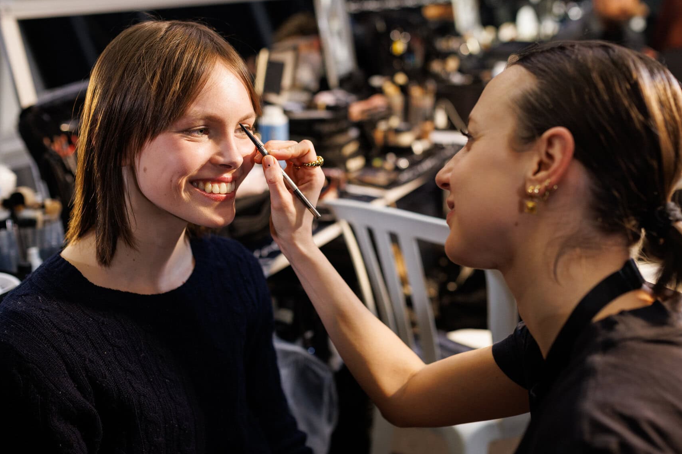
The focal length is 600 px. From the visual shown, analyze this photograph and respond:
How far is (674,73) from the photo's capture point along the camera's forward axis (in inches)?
110

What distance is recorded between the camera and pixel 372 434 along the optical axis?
5.90 ft

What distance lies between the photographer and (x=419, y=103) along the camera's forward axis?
105 inches

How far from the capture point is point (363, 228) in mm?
1584

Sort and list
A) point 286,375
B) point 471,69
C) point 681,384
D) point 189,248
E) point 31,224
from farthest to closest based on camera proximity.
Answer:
point 471,69 > point 286,375 > point 31,224 > point 189,248 > point 681,384

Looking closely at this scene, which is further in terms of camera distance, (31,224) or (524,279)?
(31,224)

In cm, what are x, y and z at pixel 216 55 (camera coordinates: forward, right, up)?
(92, -19, 26)

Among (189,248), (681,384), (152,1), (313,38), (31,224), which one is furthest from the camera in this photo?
(313,38)

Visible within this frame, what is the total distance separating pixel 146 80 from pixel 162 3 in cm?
149

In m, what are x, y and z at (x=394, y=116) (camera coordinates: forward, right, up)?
(2.55, 0.23, 0.48)

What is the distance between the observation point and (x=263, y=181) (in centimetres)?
171

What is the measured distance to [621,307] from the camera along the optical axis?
72 cm

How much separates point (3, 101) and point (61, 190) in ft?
3.53

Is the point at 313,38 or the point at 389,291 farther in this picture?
the point at 313,38

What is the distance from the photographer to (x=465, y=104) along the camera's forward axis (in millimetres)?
2892

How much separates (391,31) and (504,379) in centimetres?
238

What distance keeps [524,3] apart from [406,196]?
2760mm

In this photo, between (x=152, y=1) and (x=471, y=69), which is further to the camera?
(x=471, y=69)

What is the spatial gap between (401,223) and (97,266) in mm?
743

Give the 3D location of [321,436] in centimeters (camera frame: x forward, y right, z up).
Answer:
(165, -5, -57)

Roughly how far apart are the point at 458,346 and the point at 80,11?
60.6 inches

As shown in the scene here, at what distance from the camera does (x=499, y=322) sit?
54.3 inches

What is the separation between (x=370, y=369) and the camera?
1021 millimetres
